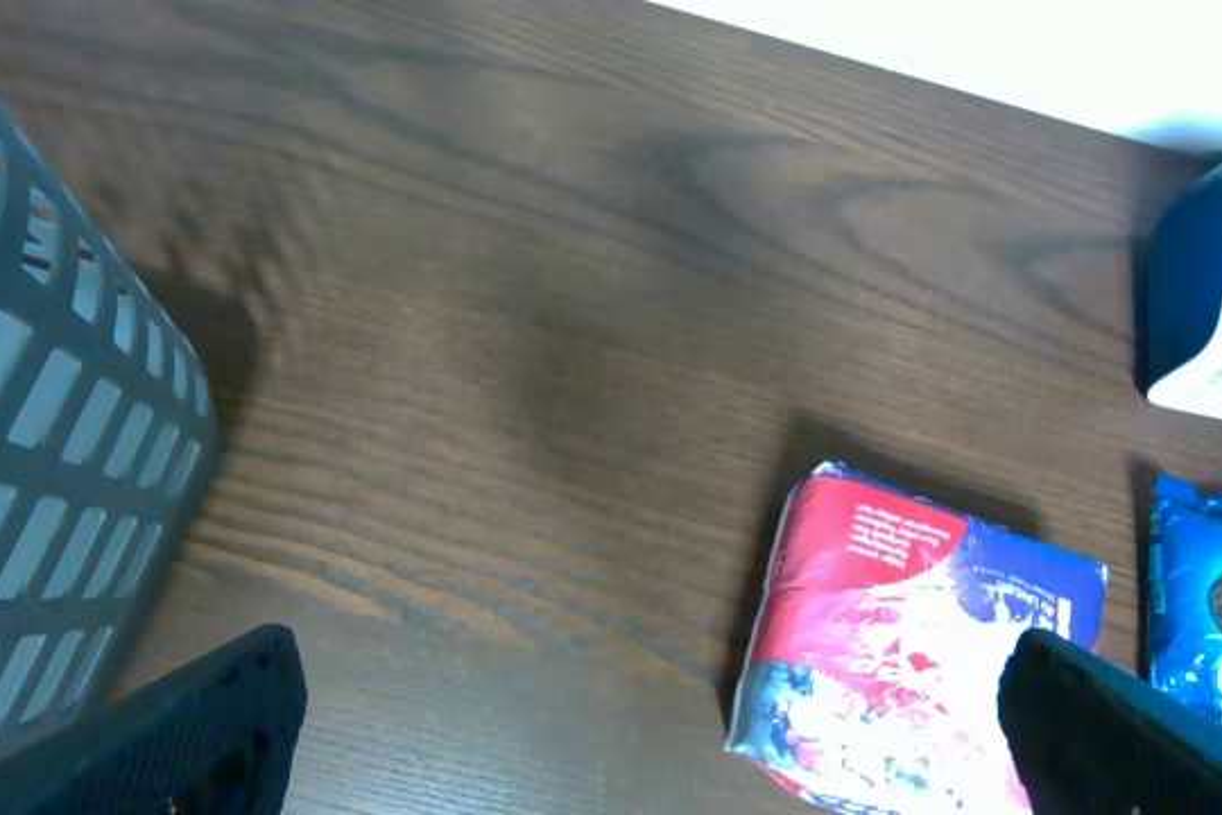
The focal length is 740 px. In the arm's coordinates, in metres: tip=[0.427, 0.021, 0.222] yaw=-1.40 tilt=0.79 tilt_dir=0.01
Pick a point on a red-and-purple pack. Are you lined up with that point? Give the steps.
Red-and-purple pack: at (906, 592)
Where the gripper would land if lowered straight down: (561, 657)
Gap right in the image ≈ 0.127 m
Gap up in the image ≈ 0.025 m
Image right, in the arm's axes = (cos(yaw), sin(yaw)) = (cos(-1.40), sin(-1.40)) = (0.170, -0.985)
Image up, in the arm's axes = (-sin(yaw), cos(yaw)) = (0.985, 0.170)
Move = gap right * image right + gap up * image up = 0.127 * (0.170, -0.985) + 0.025 * (0.985, 0.170) = (0.046, -0.121) m
Goal = tip + move = (0.427, 0.021) + (0.046, -0.121) = (0.473, -0.100) m
Distance to move = sqrt(0.046^2 + (-0.121)^2) = 0.129 m
Lined up (within 0.02 m)? 0.129 >= 0.02, so no
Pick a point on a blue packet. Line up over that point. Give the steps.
Blue packet: at (1218, 664)
Where the gripper would land if lowered straight down: (561, 657)
Gap right in the image ≈ 0.288 m
Gap up in the image ≈ -0.003 m
Image right, in the arm's axes = (cos(yaw), sin(yaw)) = (cos(-1.40), sin(-1.40)) = (0.170, -0.985)
Image up, in the arm's axes = (-sin(yaw), cos(yaw)) = (0.985, 0.170)
Move = gap right * image right + gap up * image up = 0.288 * (0.170, -0.985) + (-0.003) * (0.985, 0.170) = (0.046, -0.284) m
Goal = tip + move = (0.427, 0.021) + (0.046, -0.284) = (0.473, -0.263) m
Distance to move = sqrt(0.046^2 + (-0.284)^2) = 0.288 m
Lined up already (within 0.02 m)? 0.288 >= 0.02, so no
